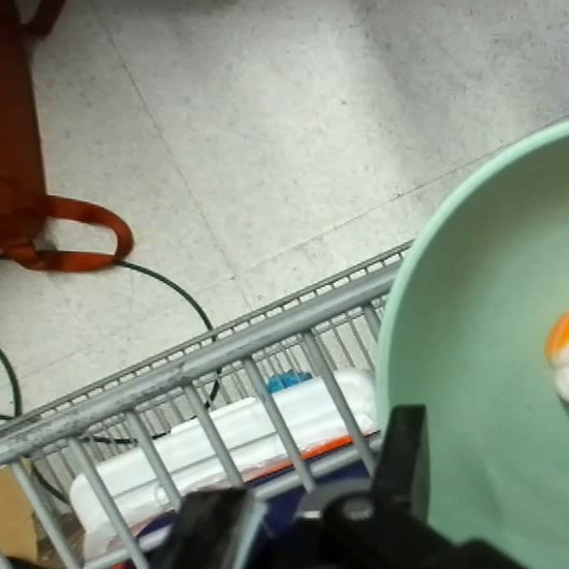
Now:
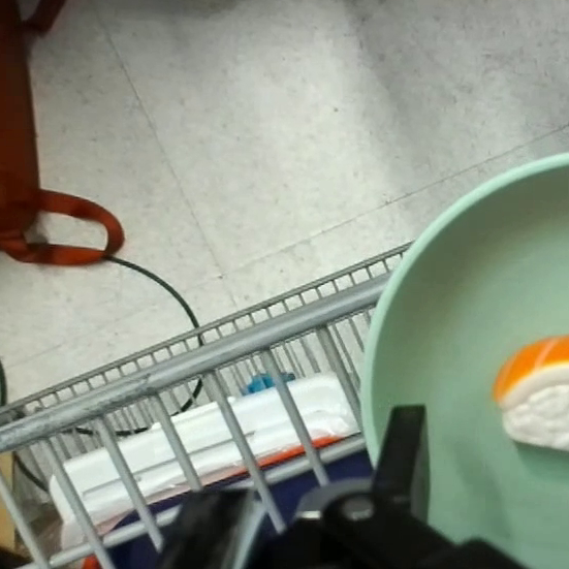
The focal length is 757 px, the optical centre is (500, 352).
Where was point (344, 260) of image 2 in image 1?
[357, 256]
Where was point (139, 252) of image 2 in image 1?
[150, 255]
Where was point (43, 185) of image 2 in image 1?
[50, 191]
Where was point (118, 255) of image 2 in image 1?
[128, 259]
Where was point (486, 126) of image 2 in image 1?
[497, 113]
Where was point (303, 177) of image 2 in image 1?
[312, 172]
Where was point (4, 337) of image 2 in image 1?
[16, 347]
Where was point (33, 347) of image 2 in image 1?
[46, 356]
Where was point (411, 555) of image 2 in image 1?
on the gripper
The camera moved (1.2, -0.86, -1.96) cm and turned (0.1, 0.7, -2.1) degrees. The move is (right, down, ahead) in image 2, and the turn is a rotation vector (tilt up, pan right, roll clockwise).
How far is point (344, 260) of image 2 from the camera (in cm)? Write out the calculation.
In image 1: (357, 256)
Lens distortion: small
Corrected for the turn = (357, 256) rotated by (-0.1, -0.7, 2.1) degrees = (351, 252)
Parallax in y = 252 − 260 = -8 px, too small to triangulate
Estimated depth ≈ 93.6 cm
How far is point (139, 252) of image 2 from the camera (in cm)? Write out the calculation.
In image 1: (150, 255)
Lens distortion: small
Corrected for the turn = (150, 255) rotated by (-0.1, -0.7, 2.1) degrees = (143, 243)
Parallax in y = 243 − 252 = -9 px, too small to triangulate
Estimated depth ≈ 93.0 cm
